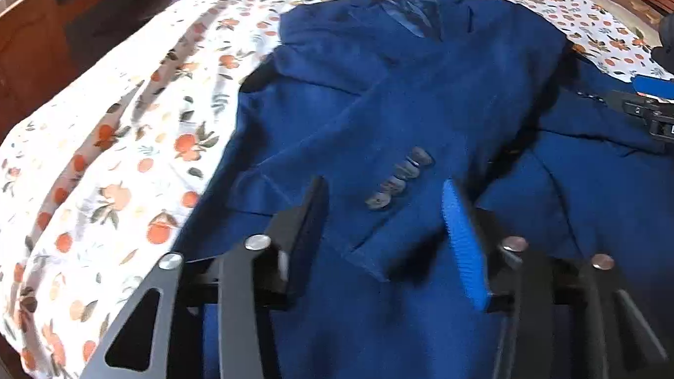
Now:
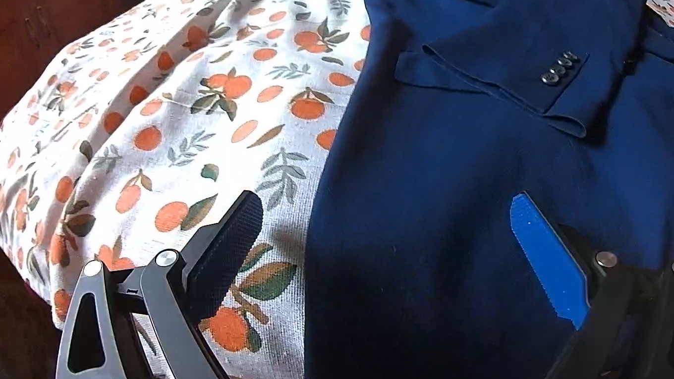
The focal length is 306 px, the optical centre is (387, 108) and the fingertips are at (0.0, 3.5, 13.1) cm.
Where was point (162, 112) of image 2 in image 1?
[73, 219]
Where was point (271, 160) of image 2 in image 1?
[126, 280]
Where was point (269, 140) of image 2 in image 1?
[128, 261]
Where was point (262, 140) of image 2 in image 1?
[125, 261]
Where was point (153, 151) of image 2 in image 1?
[67, 254]
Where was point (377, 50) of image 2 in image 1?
[220, 170]
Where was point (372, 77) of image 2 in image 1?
[201, 208]
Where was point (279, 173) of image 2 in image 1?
[128, 292]
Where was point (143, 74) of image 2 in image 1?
[63, 176]
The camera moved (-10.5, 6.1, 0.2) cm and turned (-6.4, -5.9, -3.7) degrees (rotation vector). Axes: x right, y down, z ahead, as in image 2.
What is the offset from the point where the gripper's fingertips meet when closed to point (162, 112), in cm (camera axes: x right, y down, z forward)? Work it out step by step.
Match in image 1: (73, 219)
Lens distortion: too large to triangulate
Depth by eye ≈ 17.8 cm
Right of the camera ≈ -16.3 cm
Down from the camera ≈ 0.3 cm
From the fingertips = (right, down, depth) - fingertips = (-16.3, 0.3, 17.8) - (0.0, 3.5, 13.1) = (-16.3, -3.2, 4.7) cm
Is that point where the fingertips would close? no
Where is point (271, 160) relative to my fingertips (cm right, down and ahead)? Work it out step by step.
Match in image 1: (126, 280)
Lens distortion: too large to triangulate
Depth by eye ≈ 14.7 cm
Right of the camera ≈ -5.9 cm
Down from the camera ≈ 2.7 cm
From the fingertips = (right, down, depth) - fingertips = (-5.9, 2.7, 14.7) - (0.0, 3.5, 13.1) = (-5.9, -0.8, 1.6) cm
Is that point where the fingertips would close? no
